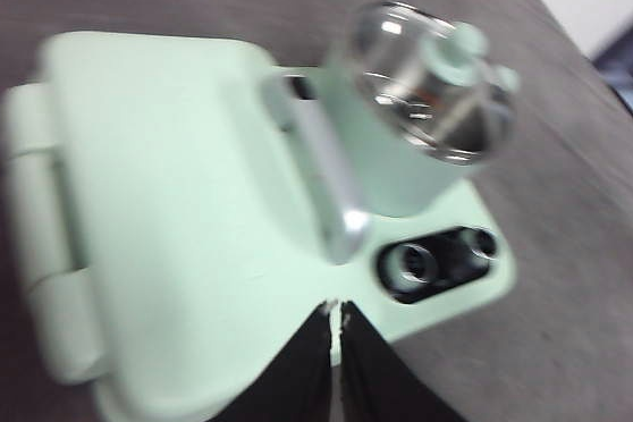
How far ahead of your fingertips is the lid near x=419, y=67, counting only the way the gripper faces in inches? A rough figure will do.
12
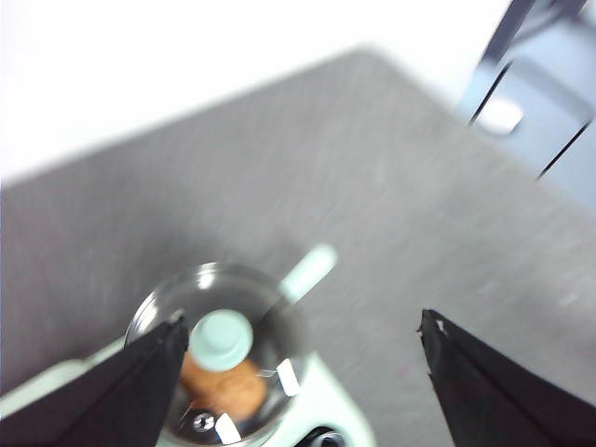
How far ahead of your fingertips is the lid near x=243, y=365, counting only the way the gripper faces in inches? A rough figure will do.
7
